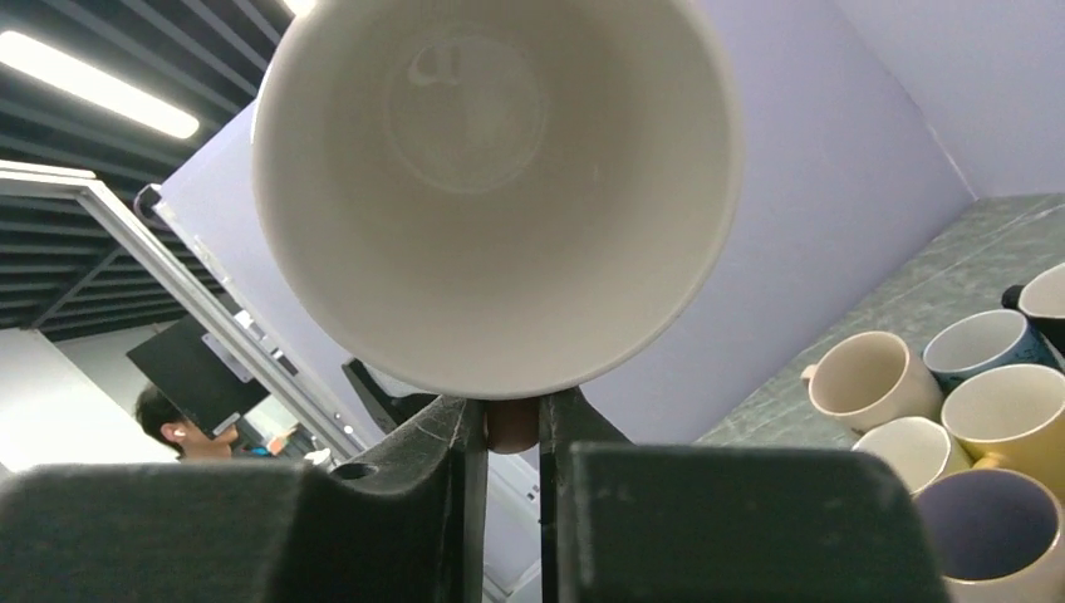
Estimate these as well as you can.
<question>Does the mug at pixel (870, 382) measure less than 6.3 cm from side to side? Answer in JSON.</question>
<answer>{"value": false}</answer>
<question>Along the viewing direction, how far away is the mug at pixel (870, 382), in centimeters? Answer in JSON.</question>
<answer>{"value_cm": 51}</answer>
